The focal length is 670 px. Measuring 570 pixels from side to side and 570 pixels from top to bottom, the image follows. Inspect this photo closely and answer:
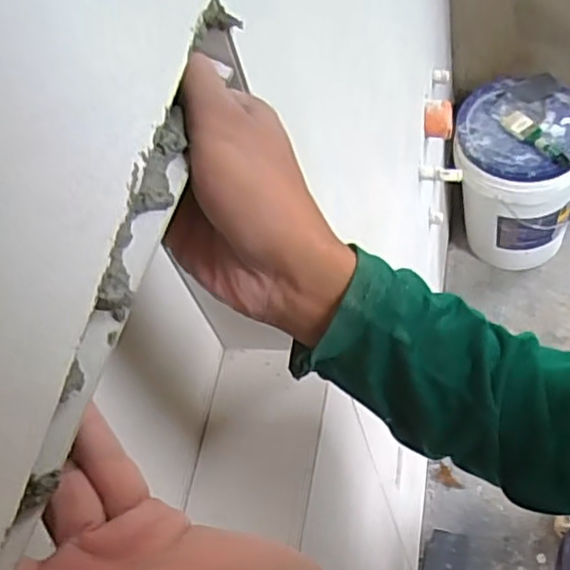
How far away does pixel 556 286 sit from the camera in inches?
64.45

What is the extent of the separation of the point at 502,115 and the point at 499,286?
1.330 feet

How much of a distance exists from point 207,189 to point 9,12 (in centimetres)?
15.5

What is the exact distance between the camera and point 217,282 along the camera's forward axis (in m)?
0.329

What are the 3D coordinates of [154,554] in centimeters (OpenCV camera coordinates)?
(-4.5, 9.4, 23.5)

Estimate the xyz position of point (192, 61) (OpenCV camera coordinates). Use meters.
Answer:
(-0.034, -0.090, 0.320)

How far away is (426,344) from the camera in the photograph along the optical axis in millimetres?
322

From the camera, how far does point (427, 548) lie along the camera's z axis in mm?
1288

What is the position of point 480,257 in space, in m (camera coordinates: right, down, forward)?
(0.510, -0.072, 1.715)

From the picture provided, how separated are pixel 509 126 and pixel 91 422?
1.457m

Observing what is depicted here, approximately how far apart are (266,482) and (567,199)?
4.094 feet

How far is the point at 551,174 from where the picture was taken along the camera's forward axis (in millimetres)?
1429

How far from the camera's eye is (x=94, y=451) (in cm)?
24.1

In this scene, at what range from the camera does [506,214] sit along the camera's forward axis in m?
1.571

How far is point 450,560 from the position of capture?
1.268 metres

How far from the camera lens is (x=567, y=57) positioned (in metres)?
1.708

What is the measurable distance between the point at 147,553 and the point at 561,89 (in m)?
1.608

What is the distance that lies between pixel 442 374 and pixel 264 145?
0.435ft
